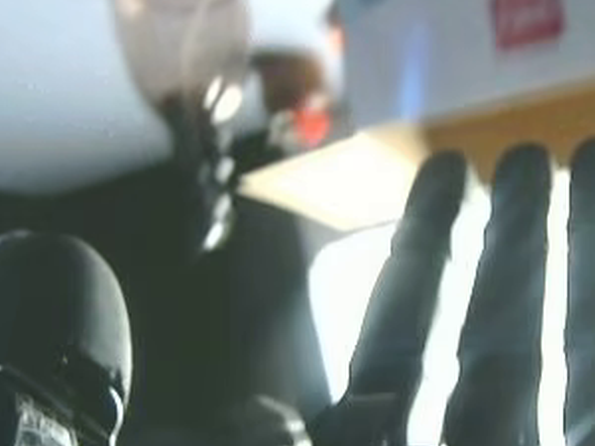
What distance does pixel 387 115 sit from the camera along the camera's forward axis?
0.244 m

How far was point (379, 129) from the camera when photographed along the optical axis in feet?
0.808

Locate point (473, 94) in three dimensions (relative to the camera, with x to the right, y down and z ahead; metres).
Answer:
(0.065, -0.048, 0.230)

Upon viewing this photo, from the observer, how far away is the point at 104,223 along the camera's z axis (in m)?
0.900

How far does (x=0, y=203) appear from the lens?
0.874 meters

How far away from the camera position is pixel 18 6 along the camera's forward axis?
1.430 ft

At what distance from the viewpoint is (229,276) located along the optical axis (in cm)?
81.4

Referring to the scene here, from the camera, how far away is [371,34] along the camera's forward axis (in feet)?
0.820

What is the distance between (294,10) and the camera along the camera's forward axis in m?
0.484

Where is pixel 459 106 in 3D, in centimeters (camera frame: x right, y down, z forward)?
(6.1, -4.4, 23.2)

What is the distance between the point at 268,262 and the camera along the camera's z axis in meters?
0.780
